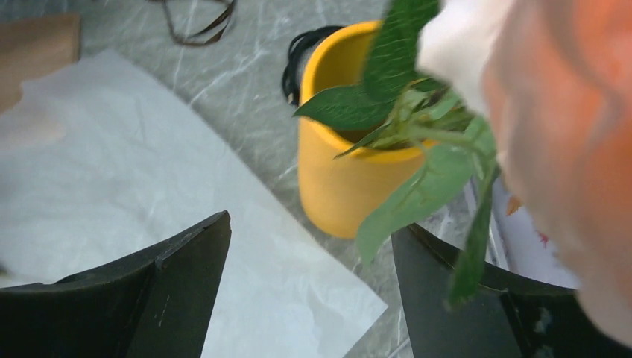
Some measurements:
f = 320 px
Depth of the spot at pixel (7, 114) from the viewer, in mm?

I'd say 465mm.

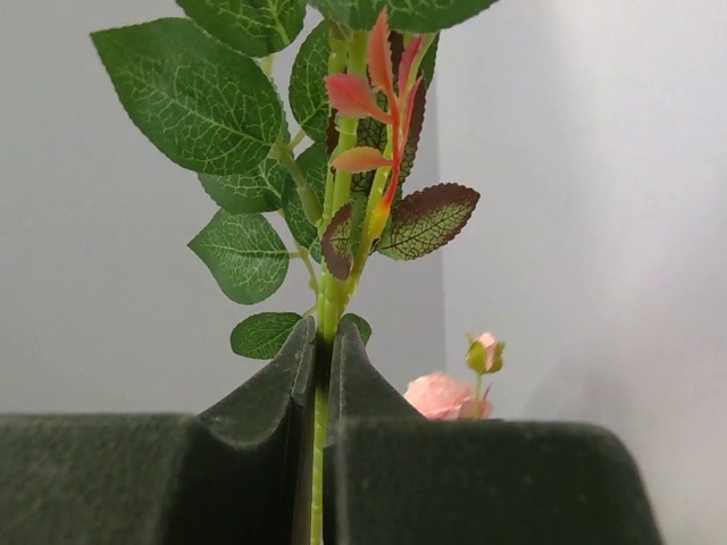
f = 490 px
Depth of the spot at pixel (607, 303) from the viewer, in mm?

I'd say 395mm.

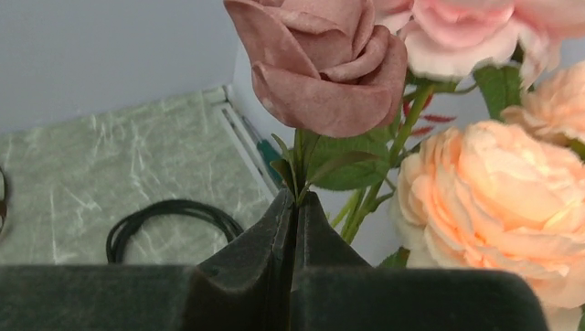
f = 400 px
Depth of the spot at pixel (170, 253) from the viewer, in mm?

I'd say 488mm.

